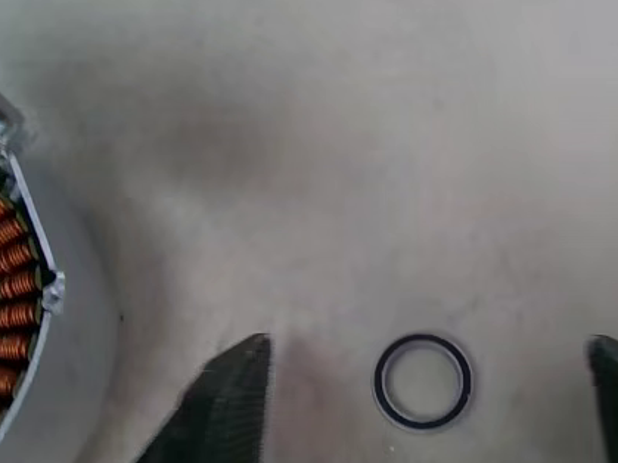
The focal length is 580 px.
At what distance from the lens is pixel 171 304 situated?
0.419 feet

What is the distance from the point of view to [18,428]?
0.10m

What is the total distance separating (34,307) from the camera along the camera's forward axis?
0.11 metres

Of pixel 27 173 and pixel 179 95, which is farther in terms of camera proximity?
pixel 179 95

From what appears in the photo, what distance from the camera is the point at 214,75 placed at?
15.9 cm

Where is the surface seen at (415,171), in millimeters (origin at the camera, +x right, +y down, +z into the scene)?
(26, -14, 139)

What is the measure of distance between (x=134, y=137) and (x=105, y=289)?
4.4 cm

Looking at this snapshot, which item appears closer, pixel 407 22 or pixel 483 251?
pixel 483 251

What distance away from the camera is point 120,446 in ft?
0.37

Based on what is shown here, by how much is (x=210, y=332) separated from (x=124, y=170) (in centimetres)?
4.9

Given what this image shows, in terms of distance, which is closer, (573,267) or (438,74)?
(573,267)

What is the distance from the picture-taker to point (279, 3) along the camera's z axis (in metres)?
0.17

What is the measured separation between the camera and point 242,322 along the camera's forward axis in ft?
0.41

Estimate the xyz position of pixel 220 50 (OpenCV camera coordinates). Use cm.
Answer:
(-2.3, -4.9, 16.4)

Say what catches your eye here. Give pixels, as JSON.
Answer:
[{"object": "tiny thin dark ring", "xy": [378, 384]}]

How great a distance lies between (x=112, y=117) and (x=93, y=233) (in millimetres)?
34

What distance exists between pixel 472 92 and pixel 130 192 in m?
0.09

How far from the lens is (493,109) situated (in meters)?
0.14
